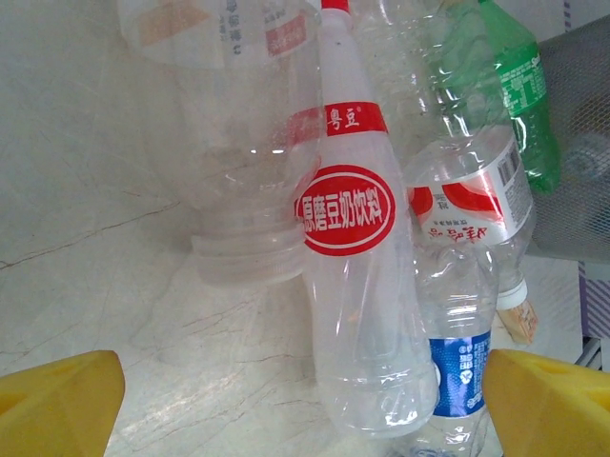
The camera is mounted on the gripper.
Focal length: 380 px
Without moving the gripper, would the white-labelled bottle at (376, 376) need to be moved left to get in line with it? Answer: yes
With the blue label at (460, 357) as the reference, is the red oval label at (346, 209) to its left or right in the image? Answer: left
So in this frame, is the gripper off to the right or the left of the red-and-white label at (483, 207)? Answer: left
